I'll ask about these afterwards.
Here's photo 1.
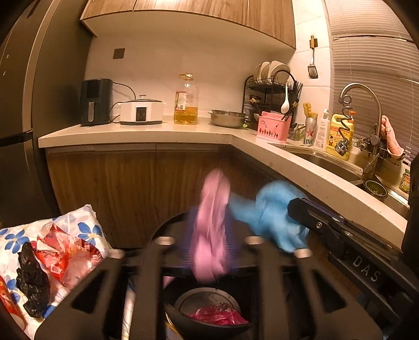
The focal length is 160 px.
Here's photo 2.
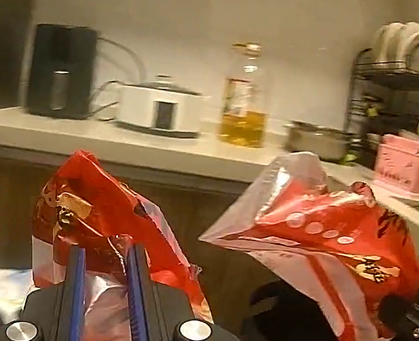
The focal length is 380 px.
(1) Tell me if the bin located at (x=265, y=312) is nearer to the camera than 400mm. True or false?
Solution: false
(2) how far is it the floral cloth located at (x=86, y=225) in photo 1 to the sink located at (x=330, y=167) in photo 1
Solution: The real-world distance between the floral cloth located at (x=86, y=225) in photo 1 and the sink located at (x=330, y=167) in photo 1 is approximately 974mm.
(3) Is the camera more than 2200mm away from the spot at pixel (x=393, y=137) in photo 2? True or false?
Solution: false
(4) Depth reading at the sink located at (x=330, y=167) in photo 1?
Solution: The sink located at (x=330, y=167) in photo 1 is at a depth of 639mm.
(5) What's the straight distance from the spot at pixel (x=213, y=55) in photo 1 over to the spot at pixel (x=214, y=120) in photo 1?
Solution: Between the spot at pixel (x=213, y=55) in photo 1 and the spot at pixel (x=214, y=120) in photo 1, the distance is 574mm.
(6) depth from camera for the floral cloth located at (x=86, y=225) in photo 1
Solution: The estimated depth of the floral cloth located at (x=86, y=225) in photo 1 from the camera is 291mm.
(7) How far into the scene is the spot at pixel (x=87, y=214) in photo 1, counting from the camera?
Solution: Relative to the camera, the spot at pixel (x=87, y=214) in photo 1 sits at a depth of 324mm.
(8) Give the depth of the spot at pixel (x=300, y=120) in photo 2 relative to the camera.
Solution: The spot at pixel (x=300, y=120) in photo 2 has a depth from the camera of 1520mm.
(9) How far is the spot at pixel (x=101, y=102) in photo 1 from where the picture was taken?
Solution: The scene depth at the spot at pixel (x=101, y=102) in photo 1 is 773mm.
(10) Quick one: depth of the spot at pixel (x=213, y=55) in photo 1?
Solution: The estimated depth of the spot at pixel (x=213, y=55) in photo 1 from the camera is 1047mm.
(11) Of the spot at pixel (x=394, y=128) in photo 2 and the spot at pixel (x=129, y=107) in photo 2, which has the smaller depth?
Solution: Measured from the camera, the closer of the spot at pixel (x=394, y=128) in photo 2 and the spot at pixel (x=129, y=107) in photo 2 is the spot at pixel (x=129, y=107) in photo 2.
